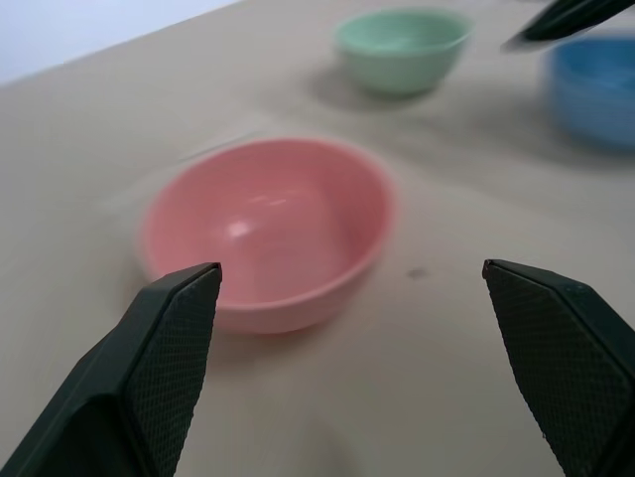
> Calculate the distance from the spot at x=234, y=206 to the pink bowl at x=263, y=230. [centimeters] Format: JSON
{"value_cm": 2.6}
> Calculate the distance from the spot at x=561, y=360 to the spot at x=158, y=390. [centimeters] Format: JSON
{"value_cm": 7.2}
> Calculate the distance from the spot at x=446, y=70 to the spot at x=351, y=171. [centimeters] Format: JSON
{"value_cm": 20.3}
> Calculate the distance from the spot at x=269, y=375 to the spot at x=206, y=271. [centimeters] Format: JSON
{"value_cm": 11.6}
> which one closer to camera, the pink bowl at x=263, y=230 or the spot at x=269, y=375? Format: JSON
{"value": "spot at x=269, y=375"}
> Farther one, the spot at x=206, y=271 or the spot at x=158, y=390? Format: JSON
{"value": "spot at x=206, y=271"}
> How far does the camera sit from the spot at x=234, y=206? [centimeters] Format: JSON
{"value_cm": 26.9}
